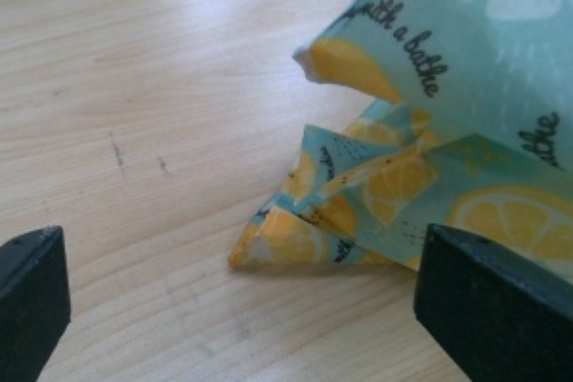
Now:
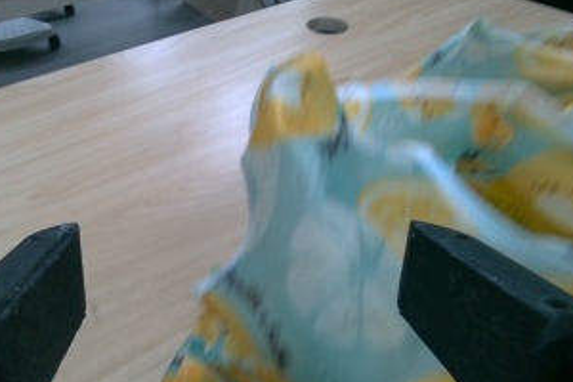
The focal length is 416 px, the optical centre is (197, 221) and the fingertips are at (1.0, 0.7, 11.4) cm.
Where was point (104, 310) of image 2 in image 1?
[174, 167]
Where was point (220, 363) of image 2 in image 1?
[314, 216]
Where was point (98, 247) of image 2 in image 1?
[168, 109]
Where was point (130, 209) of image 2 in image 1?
[205, 77]
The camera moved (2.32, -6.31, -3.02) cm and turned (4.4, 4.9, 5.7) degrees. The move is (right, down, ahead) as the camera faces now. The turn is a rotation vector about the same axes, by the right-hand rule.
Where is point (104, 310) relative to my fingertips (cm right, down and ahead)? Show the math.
In image 1: (174, 167)
Lens distortion: small
Without the rotation = (174, 167) rotated by (-4.4, -4.9, -5.7) degrees = (135, 203)
Parallax in y = 203 - 310 = -107 px
Pixels from centre = 203 - 221 = -18 px
Depth = (focal length * move down - pixels from centre * move ahead) / parallax = (416 * (-6.31) - (-18) * (-3.02)) / (-107) = (-2624.96 - 54.36) / (-107) = -2679.32 / (-107) = 25.0 cm
Right of the camera = (x - centre x) * depth / focal length = (104 - 197) * 25.0 / 416 = -5.6 cm
Down from the camera = (y - centre y) * depth / focal length = (310 - 221) * 25.0 / 416 = 5.3 cm
Offset = (right, down, depth) - fingertips = (-5.6, 5.3, 25.0) - (1.0, 0.7, 11.4) = (-6.6, 4.6, 13.6) cm
Would the fingertips close on that exact spot? no
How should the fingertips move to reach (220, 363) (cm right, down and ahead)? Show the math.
In image 1: (314, 216)
Lens distortion: small
Without the rotation = (314, 216) rotated by (-4.4, -4.9, -5.7) degrees = (277, 238)
Parallax in y = 238 - 363 = -125 px
Pixels from centre = 238 - 221 = 17 px
Depth = (focal length * move down - pixels from centre * move ahead) / parallax = (416 * (-6.31) - 17 * (-3.02)) / (-125) = (-2624.96 - (-51.34)) / (-125) = -2573.62 / (-125) = 20.6 cm
Right of the camera = (x - centre x) * depth / focal length = (220 - 197) * 20.6 / 416 = 1.1 cm
Down from the camera = (y - centre y) * depth / focal length = (363 - 221) * 20.6 / 416 = 7.0 cm
Offset = (right, down, depth) - fingertips = (1.1, 7.0, 20.6) - (1.0, 0.7, 11.4) = (0.1, 6.3, 9.2) cm
Would the fingertips close on that exact spot? no
